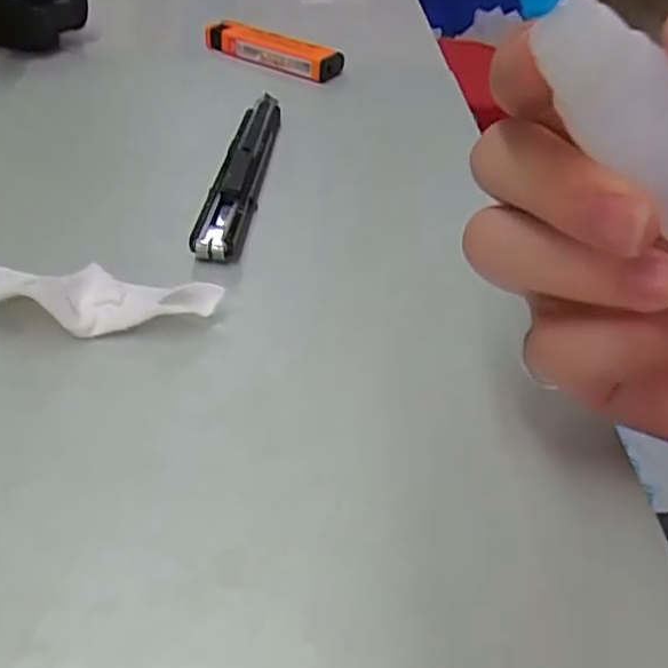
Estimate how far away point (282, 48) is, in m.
0.396
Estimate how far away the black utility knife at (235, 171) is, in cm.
30.2
